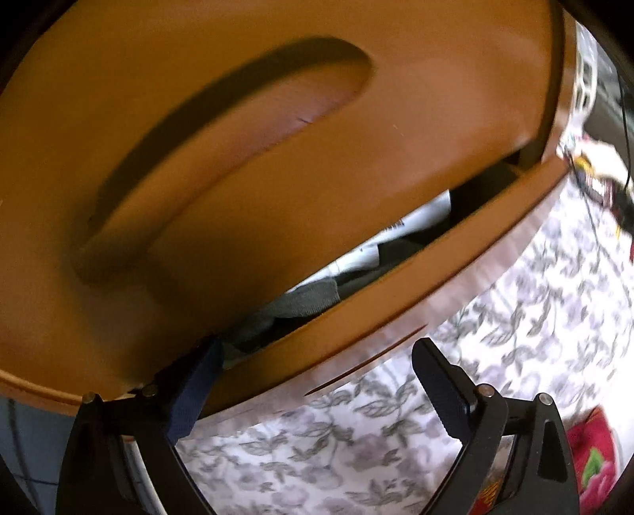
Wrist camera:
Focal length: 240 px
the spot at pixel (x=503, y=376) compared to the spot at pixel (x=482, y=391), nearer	The spot at pixel (x=482, y=391)
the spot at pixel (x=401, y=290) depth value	8cm
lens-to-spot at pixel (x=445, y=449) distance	22cm
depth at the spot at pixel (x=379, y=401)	27cm
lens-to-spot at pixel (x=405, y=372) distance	27cm
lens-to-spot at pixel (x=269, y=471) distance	27cm
